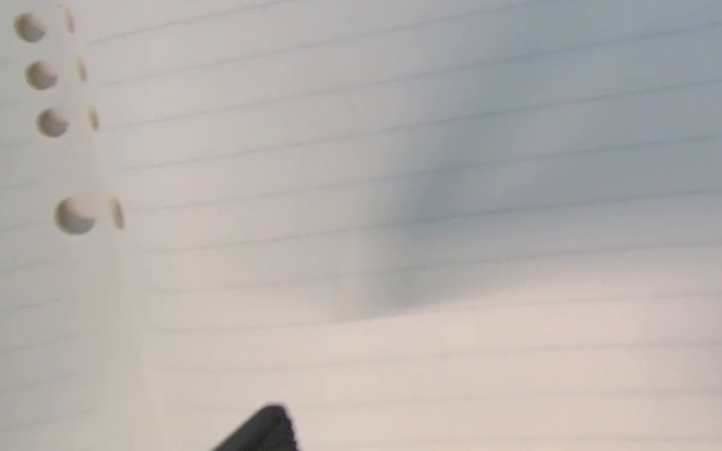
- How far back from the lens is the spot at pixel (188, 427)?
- approx. 16.2 centimeters
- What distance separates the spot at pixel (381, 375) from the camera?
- approx. 13.4 centimeters
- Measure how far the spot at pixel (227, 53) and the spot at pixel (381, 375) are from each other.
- approx. 6.7 centimeters
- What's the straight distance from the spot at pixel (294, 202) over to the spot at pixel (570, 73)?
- approx. 6.2 centimeters
